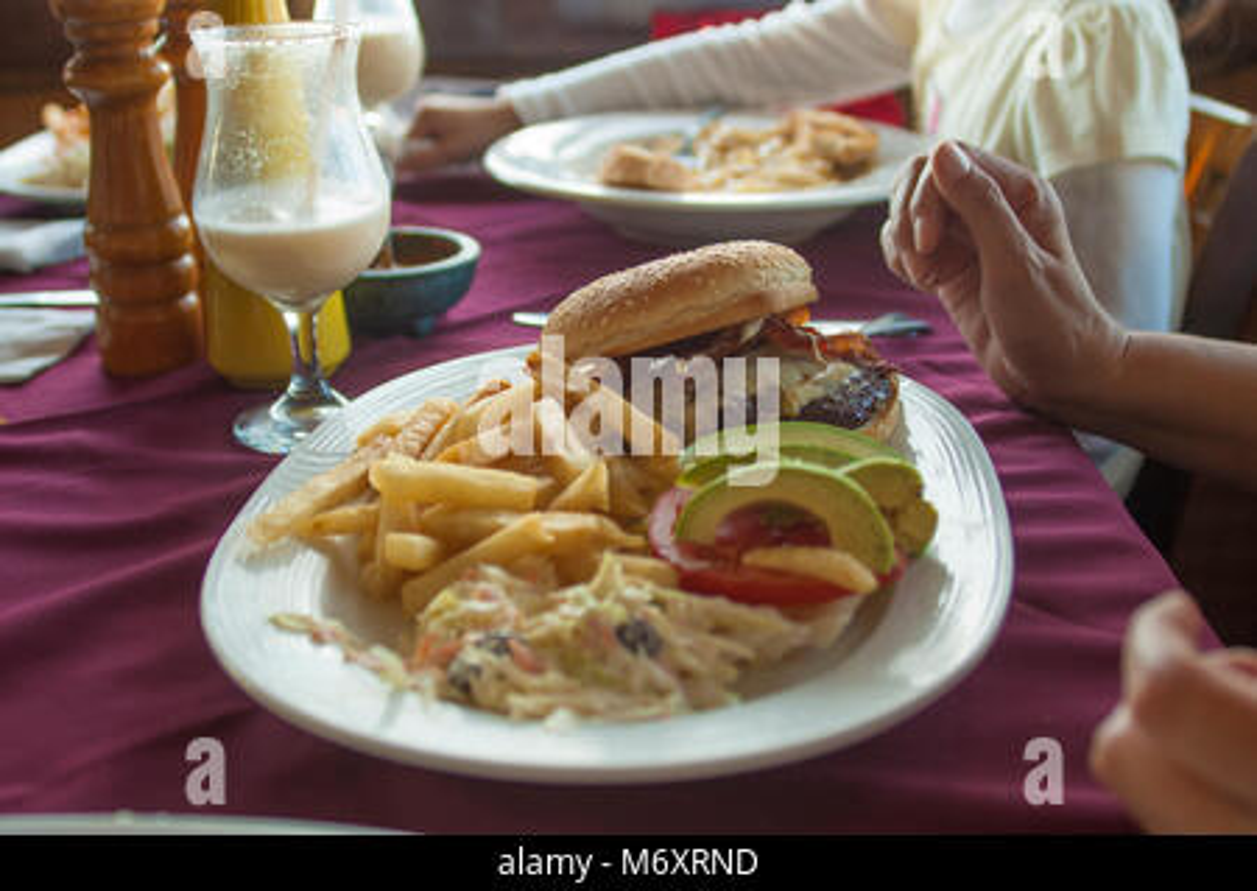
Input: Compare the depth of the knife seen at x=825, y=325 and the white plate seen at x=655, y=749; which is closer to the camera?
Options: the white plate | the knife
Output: the white plate
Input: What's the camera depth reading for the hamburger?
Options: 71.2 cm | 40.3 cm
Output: 71.2 cm
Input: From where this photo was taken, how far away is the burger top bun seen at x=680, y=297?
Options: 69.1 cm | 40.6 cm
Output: 69.1 cm
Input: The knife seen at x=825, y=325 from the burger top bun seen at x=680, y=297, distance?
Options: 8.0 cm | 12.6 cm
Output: 12.6 cm
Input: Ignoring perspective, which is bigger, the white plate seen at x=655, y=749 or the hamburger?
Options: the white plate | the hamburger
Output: the white plate
